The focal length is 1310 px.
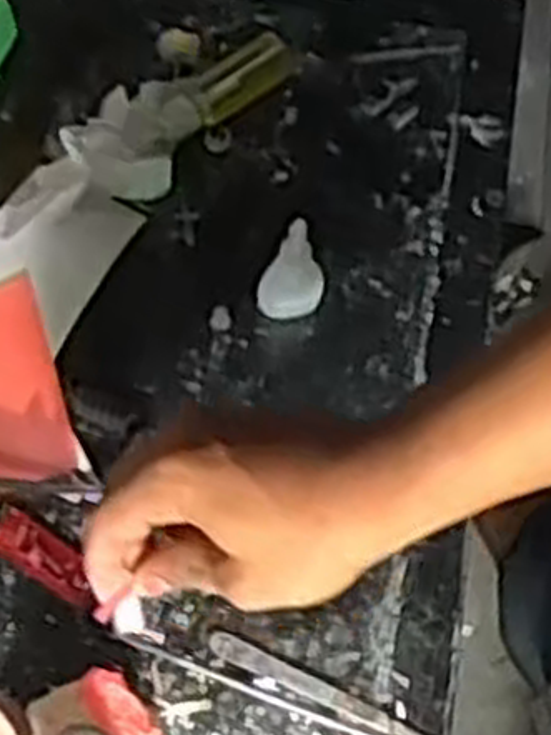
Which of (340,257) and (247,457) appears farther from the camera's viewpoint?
(340,257)

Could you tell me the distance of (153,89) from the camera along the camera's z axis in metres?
0.76

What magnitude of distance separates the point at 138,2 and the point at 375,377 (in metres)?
0.27

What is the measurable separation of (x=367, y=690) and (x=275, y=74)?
0.36m

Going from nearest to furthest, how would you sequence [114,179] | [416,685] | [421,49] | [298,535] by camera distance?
[298,535] → [416,685] → [114,179] → [421,49]

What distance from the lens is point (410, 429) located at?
484 mm

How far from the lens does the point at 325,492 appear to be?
1.598ft

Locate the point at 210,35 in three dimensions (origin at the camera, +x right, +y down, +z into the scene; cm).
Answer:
(-4.0, -20.0, 80.6)

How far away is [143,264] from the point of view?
0.74 m

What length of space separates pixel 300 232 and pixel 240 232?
0.288ft

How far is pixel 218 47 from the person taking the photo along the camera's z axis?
0.81m

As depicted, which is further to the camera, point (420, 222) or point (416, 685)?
point (420, 222)

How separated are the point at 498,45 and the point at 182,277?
0.25m

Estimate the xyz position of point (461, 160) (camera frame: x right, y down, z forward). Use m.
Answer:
(0.108, -0.120, 0.784)

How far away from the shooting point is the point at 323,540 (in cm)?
49.0

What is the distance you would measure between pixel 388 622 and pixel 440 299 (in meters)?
0.19

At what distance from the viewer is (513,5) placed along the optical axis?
818 millimetres

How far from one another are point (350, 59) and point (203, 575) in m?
0.39

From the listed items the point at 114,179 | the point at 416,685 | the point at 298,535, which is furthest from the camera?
the point at 114,179

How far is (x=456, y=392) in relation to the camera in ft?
1.58

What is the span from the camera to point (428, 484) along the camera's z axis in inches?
18.99

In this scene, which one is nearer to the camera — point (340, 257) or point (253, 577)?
point (253, 577)

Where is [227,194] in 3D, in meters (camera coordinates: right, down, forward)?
(-0.028, -0.099, 0.761)
